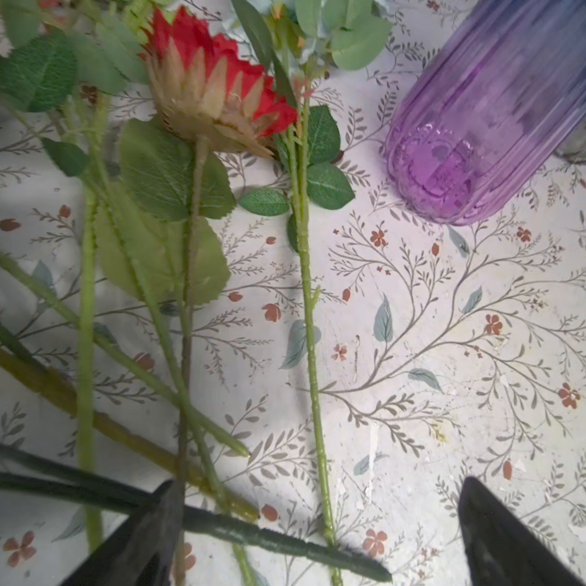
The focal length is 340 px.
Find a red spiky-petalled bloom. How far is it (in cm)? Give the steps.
Pixel: (214, 97)
Endpoints: (178, 134), (237, 47)
Apparent size = sqrt((237 - 178)**2 + (134 - 47)**2) = 105 px
Real size ~ 5.8 cm
Distance = focal length * real size / apparent size = 340 * 5.8 / 105 = 18.8 cm
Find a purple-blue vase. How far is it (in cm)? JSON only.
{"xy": [528, 64], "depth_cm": 17.0}
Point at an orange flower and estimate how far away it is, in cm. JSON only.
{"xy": [373, 546], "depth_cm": 19.2}
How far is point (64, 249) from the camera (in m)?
0.19
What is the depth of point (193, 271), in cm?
19.1
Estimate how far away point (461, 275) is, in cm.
26.3
